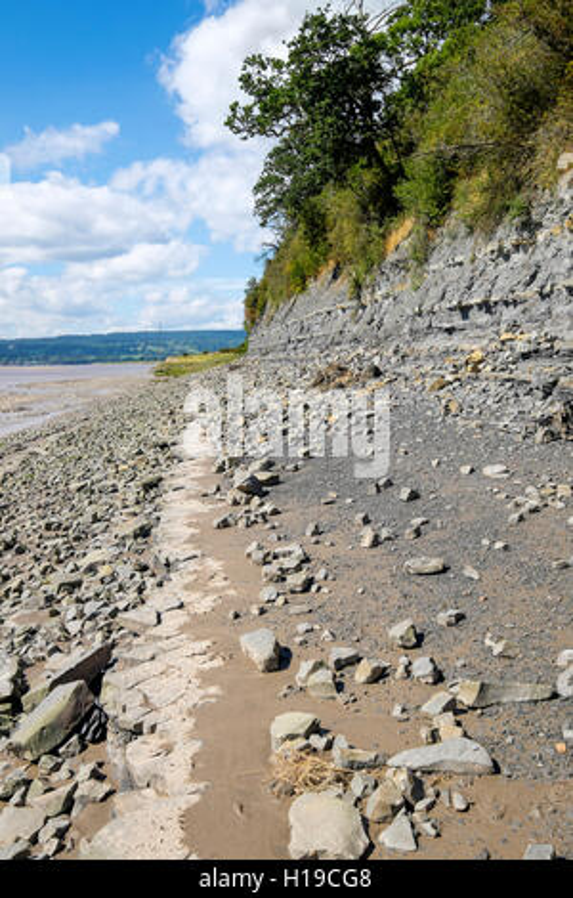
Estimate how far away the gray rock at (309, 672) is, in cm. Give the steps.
Edges: (322, 660), (298, 687)
True size: about 30.7 cm
Size in pixels = sqrt((322 - 298)^2 + (687 - 660)^2) = 36 px
Focal length: about 540 px
Distance = focal length * true size / size in pixels = 540 * 30.7 / 36 = 460.5 cm
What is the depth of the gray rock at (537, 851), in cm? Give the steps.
Edges: (524, 852), (555, 853)
True size: about 16.3 cm
Size in pixels = sqrt((555 - 524)^2 + (853 - 852)^2) = 31 px
Distance = focal length * true size / size in pixels = 540 * 16.3 / 31 = 283.9 cm
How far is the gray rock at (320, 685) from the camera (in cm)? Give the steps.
Edges: (306, 686), (336, 686)
True size: about 24.7 cm
Size in pixels = 336 - 306 = 30 px
Distance = focal length * true size / size in pixels = 540 * 24.7 / 30 = 444.6 cm
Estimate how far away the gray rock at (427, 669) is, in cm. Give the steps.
Edges: (411, 672), (440, 672)
True size: about 23.6 cm
Size in pixels = 440 - 411 = 29 px
Distance = focal length * true size / size in pixels = 540 * 23.6 / 29 = 439.4 cm
